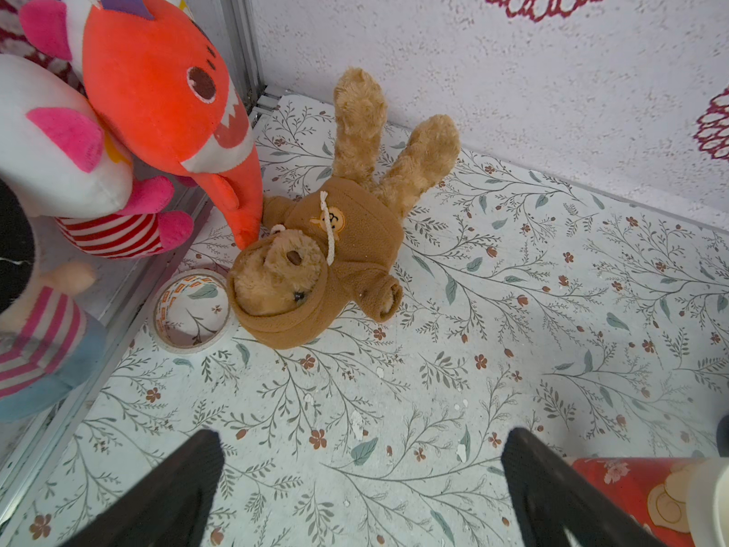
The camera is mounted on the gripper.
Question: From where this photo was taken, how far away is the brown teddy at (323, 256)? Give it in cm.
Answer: ~29.6 cm

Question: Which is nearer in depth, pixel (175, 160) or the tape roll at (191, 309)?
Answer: pixel (175, 160)

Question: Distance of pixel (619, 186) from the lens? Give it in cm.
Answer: ~49.7 cm

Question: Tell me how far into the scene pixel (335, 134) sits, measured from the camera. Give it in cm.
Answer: ~48.5 cm

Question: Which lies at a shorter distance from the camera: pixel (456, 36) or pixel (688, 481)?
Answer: pixel (688, 481)

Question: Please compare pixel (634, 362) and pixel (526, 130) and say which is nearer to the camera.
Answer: pixel (634, 362)

